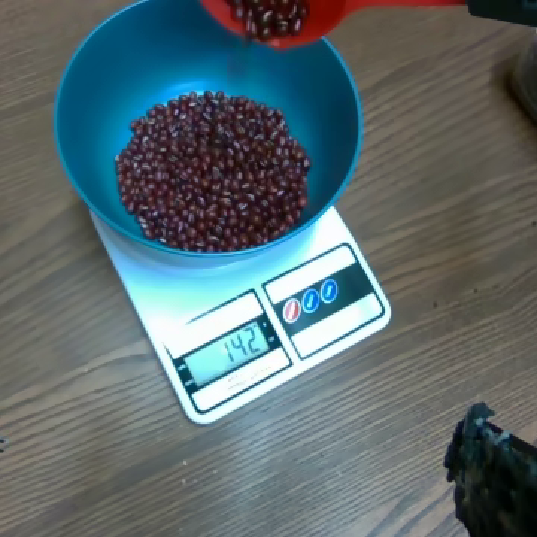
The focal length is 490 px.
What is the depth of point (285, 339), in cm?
31.8
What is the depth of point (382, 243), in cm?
35.9
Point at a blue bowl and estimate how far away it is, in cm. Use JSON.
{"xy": [158, 52], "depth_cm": 31.4}
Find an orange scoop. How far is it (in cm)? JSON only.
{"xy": [318, 24], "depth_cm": 20.4}
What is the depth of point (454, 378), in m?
0.33
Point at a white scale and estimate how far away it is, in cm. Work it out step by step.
Pixel: (248, 319)
Edge pixels: (143, 323), (342, 223)
Size in pixels = √((342 - 143)² + (323 - 223)²) = 223 px
Actual size ≈ 15.1 cm
Distance from the camera = focal length · actual size / size in pixels = 490 · 15.1 / 223 = 33.2 cm
